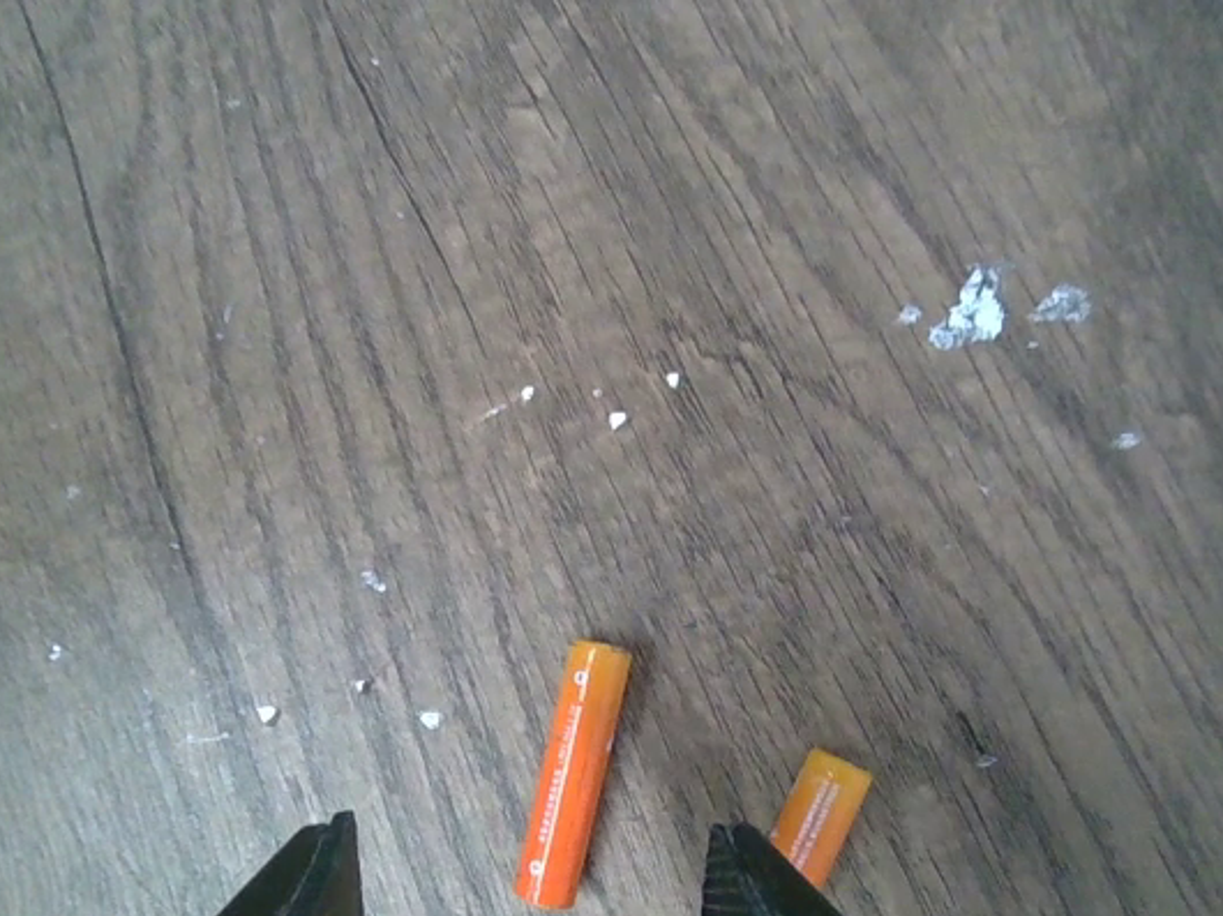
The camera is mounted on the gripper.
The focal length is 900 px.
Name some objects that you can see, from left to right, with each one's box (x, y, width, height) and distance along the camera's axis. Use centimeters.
1. orange cylindrical stick: [515, 641, 115, 268], 14.4 cm
2. orange cylindrical stick: [771, 750, 101, 138], 13.8 cm

